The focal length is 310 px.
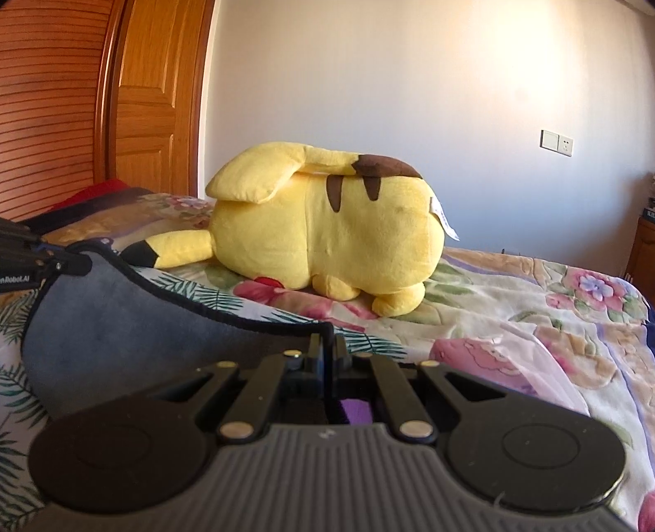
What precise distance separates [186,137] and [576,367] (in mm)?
1920

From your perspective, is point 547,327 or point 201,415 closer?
point 201,415

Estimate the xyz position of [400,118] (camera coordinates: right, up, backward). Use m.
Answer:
(0.328, 0.667, -1.245)

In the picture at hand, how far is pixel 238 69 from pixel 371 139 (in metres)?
0.893

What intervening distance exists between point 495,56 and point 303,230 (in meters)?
1.295

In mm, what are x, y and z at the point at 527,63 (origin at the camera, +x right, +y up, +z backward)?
(890, 911, -915)

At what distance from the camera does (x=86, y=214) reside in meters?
0.572

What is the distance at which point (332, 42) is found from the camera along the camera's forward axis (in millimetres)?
1208

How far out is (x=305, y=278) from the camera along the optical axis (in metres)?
0.453

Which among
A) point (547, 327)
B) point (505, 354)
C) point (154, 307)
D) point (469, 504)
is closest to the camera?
point (469, 504)

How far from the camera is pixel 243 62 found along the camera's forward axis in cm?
139.6

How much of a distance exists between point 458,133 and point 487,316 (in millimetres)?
1048

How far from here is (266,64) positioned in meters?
1.362

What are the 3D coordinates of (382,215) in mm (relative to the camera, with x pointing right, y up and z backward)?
(74, 68, -399)

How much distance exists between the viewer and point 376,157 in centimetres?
42.2

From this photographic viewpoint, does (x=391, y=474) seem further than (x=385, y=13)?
No

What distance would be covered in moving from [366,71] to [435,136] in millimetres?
447

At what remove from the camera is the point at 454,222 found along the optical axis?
131.3 centimetres

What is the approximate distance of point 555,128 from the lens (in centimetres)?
97.2

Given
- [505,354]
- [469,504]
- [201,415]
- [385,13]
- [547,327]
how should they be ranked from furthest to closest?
1. [385,13]
2. [547,327]
3. [505,354]
4. [201,415]
5. [469,504]

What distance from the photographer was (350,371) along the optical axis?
0.096 meters

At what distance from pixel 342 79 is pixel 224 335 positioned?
1.445m

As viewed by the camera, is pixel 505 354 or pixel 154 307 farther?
pixel 505 354
